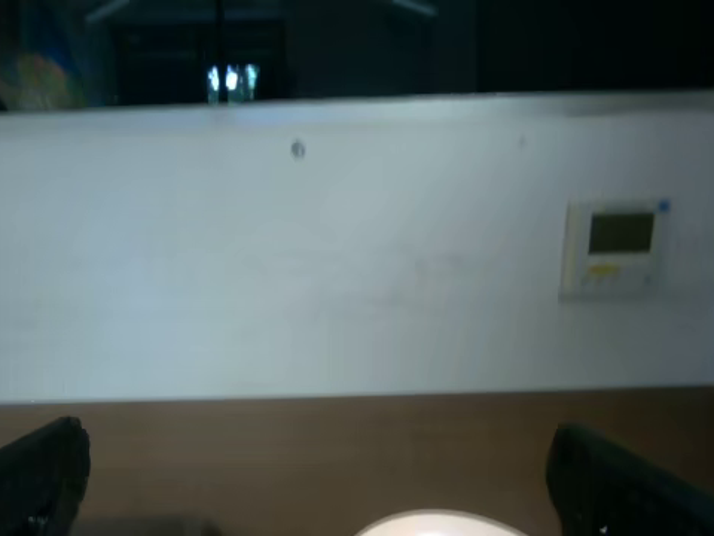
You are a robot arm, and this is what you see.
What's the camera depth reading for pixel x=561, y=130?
approx. 61.9 cm

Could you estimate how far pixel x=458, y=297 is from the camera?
approx. 65.5 cm

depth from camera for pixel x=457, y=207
approx. 63.0 cm

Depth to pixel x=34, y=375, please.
approx. 62.6 cm

